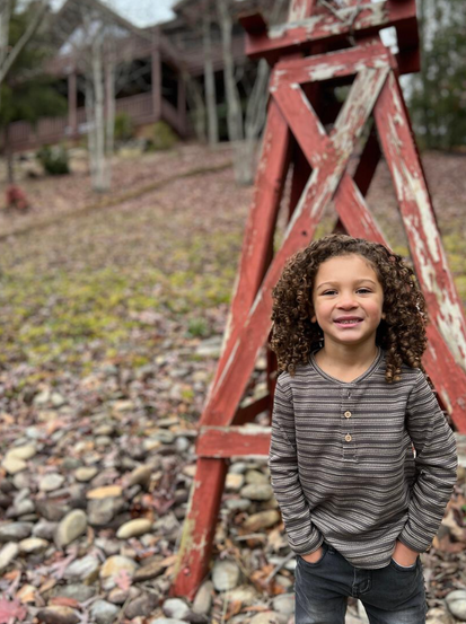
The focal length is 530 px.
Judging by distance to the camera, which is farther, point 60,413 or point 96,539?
point 60,413

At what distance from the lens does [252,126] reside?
1526 centimetres

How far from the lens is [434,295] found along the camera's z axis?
223cm

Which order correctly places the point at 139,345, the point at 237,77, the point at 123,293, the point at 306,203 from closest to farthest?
1. the point at 306,203
2. the point at 139,345
3. the point at 123,293
4. the point at 237,77

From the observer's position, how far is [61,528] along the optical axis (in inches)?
120

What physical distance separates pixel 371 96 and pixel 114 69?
2077 cm

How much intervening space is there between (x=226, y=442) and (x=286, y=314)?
3.04 ft

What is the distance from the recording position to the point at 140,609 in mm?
2481

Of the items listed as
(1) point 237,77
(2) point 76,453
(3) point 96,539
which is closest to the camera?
(3) point 96,539

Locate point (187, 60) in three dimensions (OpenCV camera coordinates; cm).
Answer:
(-230, -1283, 2691)

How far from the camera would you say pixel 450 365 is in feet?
7.00

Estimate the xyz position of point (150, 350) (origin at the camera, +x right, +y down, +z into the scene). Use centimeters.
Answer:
(-85, 40, 545)

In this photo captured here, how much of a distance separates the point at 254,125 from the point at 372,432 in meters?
15.0

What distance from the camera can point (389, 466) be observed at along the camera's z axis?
60.4 inches

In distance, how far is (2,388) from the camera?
4.84 metres

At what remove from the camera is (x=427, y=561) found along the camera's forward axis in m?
2.61

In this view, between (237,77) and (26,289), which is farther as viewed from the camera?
(237,77)

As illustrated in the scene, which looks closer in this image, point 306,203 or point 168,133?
point 306,203

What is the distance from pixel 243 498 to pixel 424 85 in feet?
60.3

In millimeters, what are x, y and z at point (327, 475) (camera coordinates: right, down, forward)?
(285, 492, 1588)

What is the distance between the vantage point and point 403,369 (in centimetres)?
158

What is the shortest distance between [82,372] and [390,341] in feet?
13.1

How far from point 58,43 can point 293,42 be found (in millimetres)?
24650
